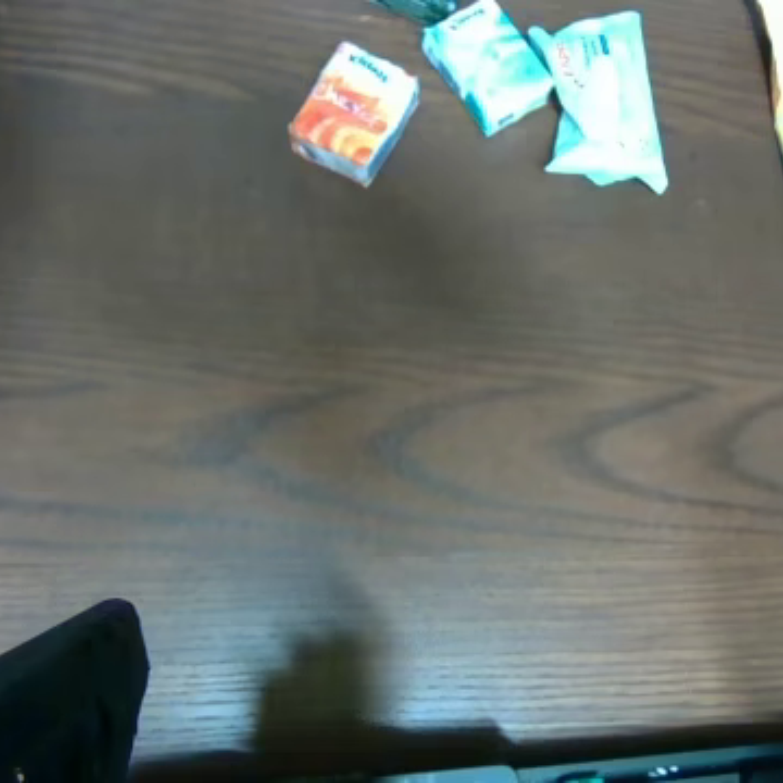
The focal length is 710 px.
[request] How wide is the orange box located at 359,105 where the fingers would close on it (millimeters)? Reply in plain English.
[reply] Roughly 56mm.
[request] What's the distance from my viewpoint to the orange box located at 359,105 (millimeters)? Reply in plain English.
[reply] 418mm, roughly.
